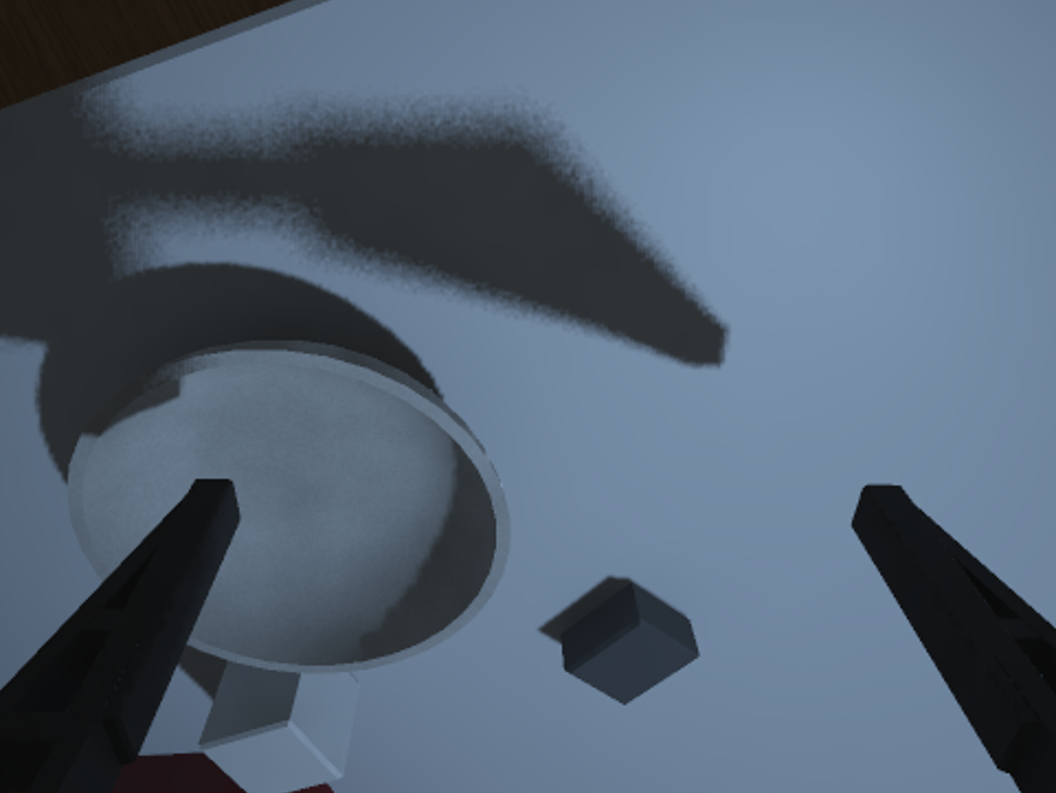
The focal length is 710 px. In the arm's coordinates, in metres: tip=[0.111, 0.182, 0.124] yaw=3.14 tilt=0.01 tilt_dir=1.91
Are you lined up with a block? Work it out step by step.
Block: pixel (628, 644)
Going straight down, the gripper lands at: (534, 375)
Gap right in the image ≈ 0.026 m
Gap up in the image ≈ -0.075 m
Image right, in the arm's axes = (cos(yaw), sin(yaw)) = (cos(3.14), sin(3.14)) = (-1.000, 0.002)
Image up, in the arm's axes = (-sin(yaw), cos(yaw)) = (-0.002, -1.000)
Move = gap right × image right + gap up × image up = 0.026 × (-1.000, 0.002) + (-0.075) × (-0.002, -1.000) = (-0.026, 0.075) m
Goal = tip + move = (0.111, 0.182) + (-0.026, 0.075) = (0.085, 0.257) m
Distance to move = √((-0.026)² + 0.075²) = 0.079 m
Lined up (within 0.02 m)? 0.079 ≥ 0.02, so no
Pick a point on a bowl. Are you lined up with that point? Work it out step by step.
Bowl: pixel (317, 501)
Going straight down, the gripper lands at: (534, 375)
Gap right in the image ≈ -0.053 m
Gap up in the image ≈ -0.034 m
Image right, in the arm's axes = (cos(yaw), sin(yaw)) = (cos(3.14), sin(3.14)) = (-1.000, 0.002)
Image up, in the arm's axes = (-sin(yaw), cos(yaw)) = (-0.002, -1.000)
Move = gap right × image right + gap up × image up = -0.053 × (-1.000, 0.002) + (-0.034) × (-0.002, -1.000) = (0.053, 0.034) m
Goal = tip + move = (0.111, 0.182) + (0.053, 0.034) = (0.164, 0.216) m
Distance to move = √(0.053² + 0.034²) = 0.063 m
Lined up (within 0.02 m)? 0.063 ≥ 0.02, so no
